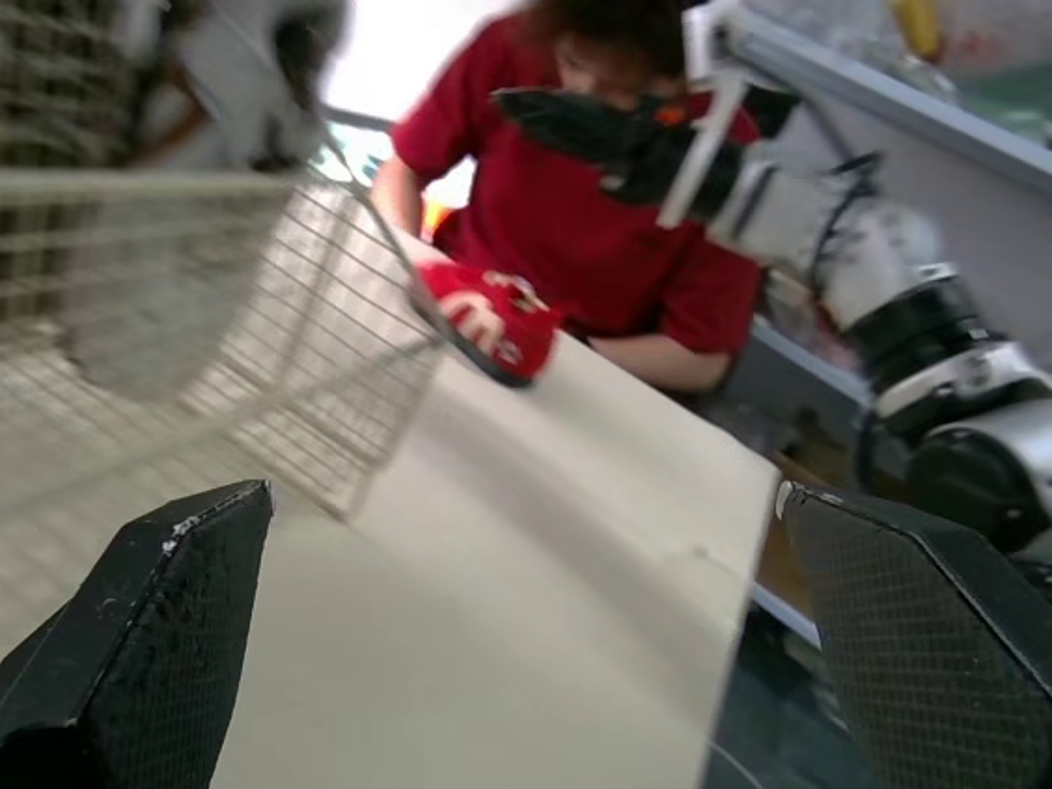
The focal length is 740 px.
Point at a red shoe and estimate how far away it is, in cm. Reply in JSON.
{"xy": [489, 316], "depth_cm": 57.8}
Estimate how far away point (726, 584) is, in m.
0.481
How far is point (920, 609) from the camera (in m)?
0.072
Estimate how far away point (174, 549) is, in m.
0.072
